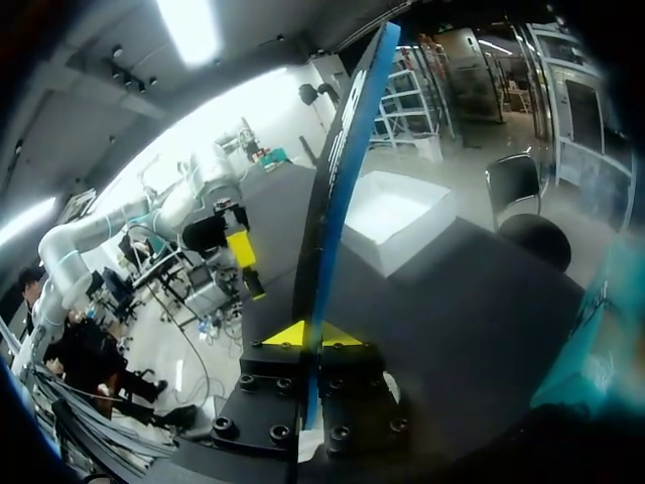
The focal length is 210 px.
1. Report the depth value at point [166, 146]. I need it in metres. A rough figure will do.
3.5 meters
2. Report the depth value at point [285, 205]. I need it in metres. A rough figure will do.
1.2 meters
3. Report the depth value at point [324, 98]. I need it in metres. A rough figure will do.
4.1 meters
